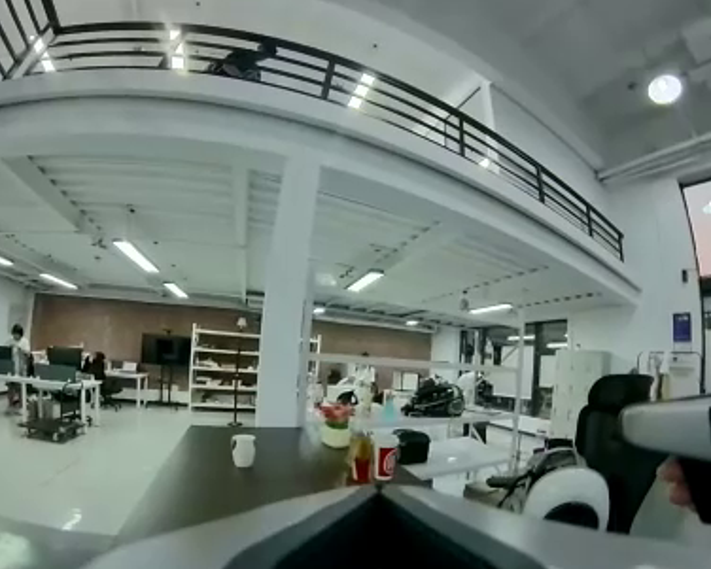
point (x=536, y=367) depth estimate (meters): 5.3
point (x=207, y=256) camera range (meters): 4.0
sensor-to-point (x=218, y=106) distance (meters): 1.6
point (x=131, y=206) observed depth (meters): 2.6
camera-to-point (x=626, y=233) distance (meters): 4.0
